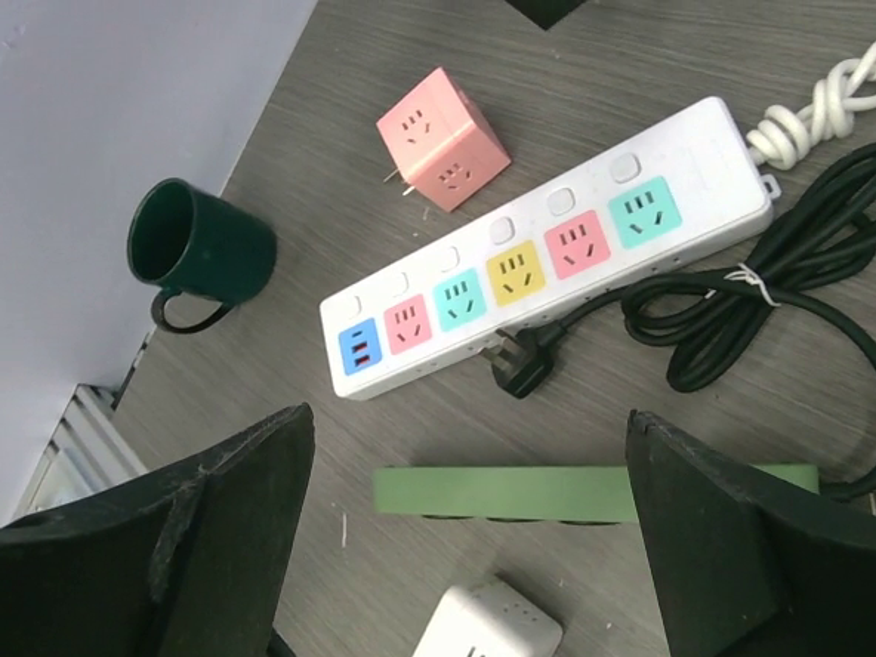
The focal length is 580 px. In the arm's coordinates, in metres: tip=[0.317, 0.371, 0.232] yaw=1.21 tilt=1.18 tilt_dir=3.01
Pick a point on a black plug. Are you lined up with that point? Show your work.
Black plug: at (521, 361)
Spot straight below the gripper: (651, 468)
Error right in the picture ≈ -0.065 m
Error up in the picture ≈ 0.062 m
Picture right, in the arm's axes = (cos(yaw), sin(yaw)) = (cos(1.21), sin(1.21)) = (0.353, 0.936)
Picture up, in the arm's axes = (-sin(yaw), cos(yaw)) = (-0.936, 0.353)
Move = error right · picture right + error up · picture up = -0.065 · (0.353, 0.936) + 0.062 · (-0.936, 0.353) = (-0.081, -0.039) m
New position = tip + move = (0.317, 0.371) + (-0.081, -0.039) = (0.236, 0.332) m
Length of the move = √((-0.081)² + (-0.039)²) = 0.090 m
Lined up (within 0.02 m)? 0.090 ≥ 0.02, so no
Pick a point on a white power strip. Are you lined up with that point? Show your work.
White power strip: at (672, 196)
Spot straight below the gripper: (651, 468)
Error right in the picture ≈ 0.030 m
Error up in the picture ≈ 0.145 m
Picture right, in the arm's axes = (cos(yaw), sin(yaw)) = (cos(1.21), sin(1.21)) = (0.353, 0.936)
Picture up, in the arm's axes = (-sin(yaw), cos(yaw)) = (-0.936, 0.353)
Move = error right · picture right + error up · picture up = 0.030 · (0.353, 0.936) + 0.145 · (-0.936, 0.353) = (-0.125, 0.079) m
New position = tip + move = (0.317, 0.371) + (-0.125, 0.079) = (0.192, 0.450) m
Length of the move = √((-0.125)² + 0.079²) = 0.148 m
Lined up (within 0.02 m)? 0.148 ≥ 0.02, so no
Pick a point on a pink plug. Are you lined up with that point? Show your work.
Pink plug: at (446, 148)
Spot straight below the gripper: (651, 468)
Error right in the picture ≈ -0.099 m
Error up in the picture ≈ 0.198 m
Picture right, in the arm's axes = (cos(yaw), sin(yaw)) = (cos(1.21), sin(1.21)) = (0.353, 0.936)
Picture up, in the arm's axes = (-sin(yaw), cos(yaw)) = (-0.936, 0.353)
Move = error right · picture right + error up · picture up = -0.099 · (0.353, 0.936) + 0.198 · (-0.936, 0.353) = (-0.220, -0.023) m
New position = tip + move = (0.317, 0.371) + (-0.220, -0.023) = (0.097, 0.348) m
Length of the move = √((-0.220)² + (-0.023)²) = 0.221 m
Lined up (within 0.02 m)? 0.221 ≥ 0.02, so no
